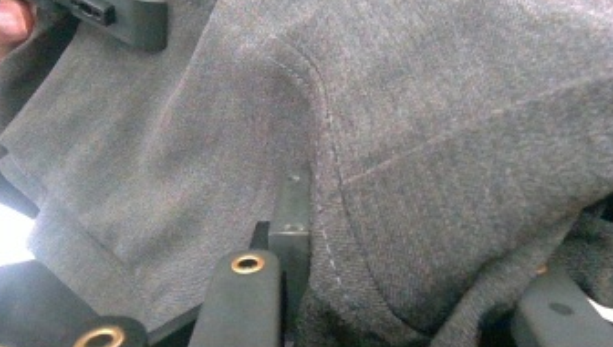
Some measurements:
[INFO] measured depth of the garment near (416, 123): 2.7 in
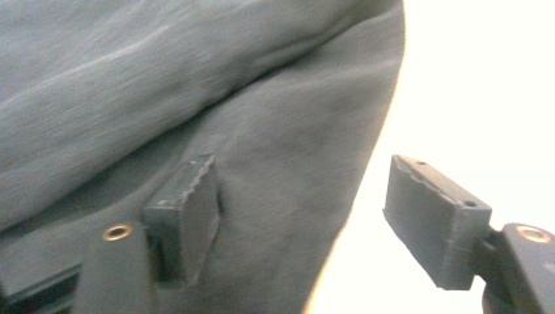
[INFO] measured depth of the table near (486, 98): 5.9 in
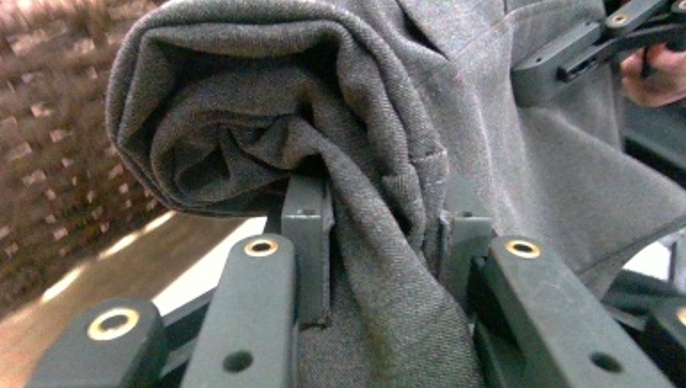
[INFO] measured depth of the cloth near (325, 116): 3.5 in
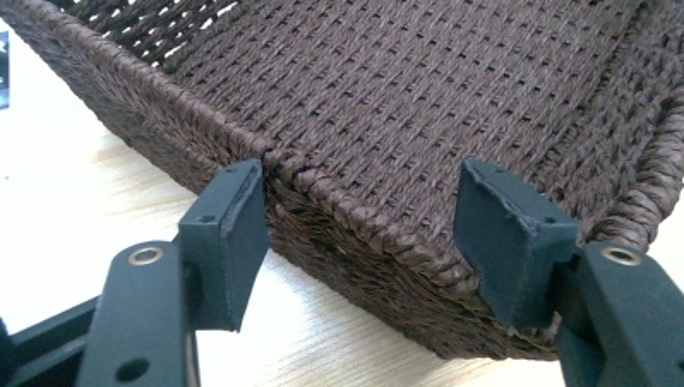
[INFO] measured depth of the shared basket near (420, 98): 9.6 in
